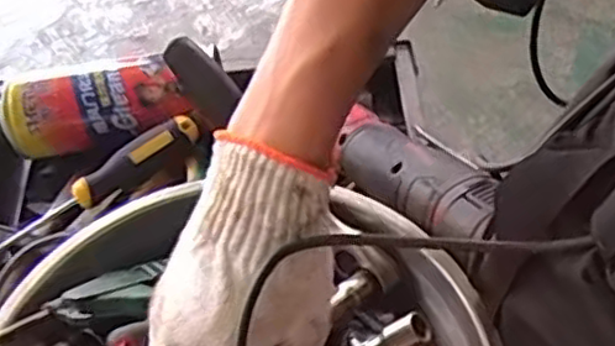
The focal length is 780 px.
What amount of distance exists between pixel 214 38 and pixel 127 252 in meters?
1.517

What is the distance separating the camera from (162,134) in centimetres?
54.4

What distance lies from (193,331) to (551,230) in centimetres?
15.1

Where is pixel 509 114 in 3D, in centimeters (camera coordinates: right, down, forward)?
(44.0, -12.8, 170.7)

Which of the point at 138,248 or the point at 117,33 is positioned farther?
the point at 117,33

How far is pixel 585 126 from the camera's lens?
339 mm

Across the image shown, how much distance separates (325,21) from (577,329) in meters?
0.162

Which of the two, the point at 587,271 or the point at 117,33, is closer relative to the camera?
the point at 587,271

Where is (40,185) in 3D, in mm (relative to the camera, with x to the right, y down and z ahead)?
(-218, 11, 636)

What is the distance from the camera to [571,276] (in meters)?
0.300

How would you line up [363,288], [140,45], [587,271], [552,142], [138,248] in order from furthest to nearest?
[140,45], [138,248], [363,288], [552,142], [587,271]

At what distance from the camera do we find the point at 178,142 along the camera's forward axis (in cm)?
54.7

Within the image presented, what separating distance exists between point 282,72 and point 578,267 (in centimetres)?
14.6

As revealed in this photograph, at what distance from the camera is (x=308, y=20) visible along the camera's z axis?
34.0 cm

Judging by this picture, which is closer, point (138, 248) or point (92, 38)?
point (138, 248)

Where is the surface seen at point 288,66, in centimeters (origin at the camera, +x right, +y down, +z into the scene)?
(-0.8, -4.6, 34.0)

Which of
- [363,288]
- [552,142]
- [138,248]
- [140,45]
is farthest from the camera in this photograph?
[140,45]

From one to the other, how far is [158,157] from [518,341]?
295mm

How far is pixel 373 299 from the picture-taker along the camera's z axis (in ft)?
1.448

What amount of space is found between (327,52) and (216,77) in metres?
0.176

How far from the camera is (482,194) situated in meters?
0.435

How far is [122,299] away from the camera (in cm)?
41.4

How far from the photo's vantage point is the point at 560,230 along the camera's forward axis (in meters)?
0.306
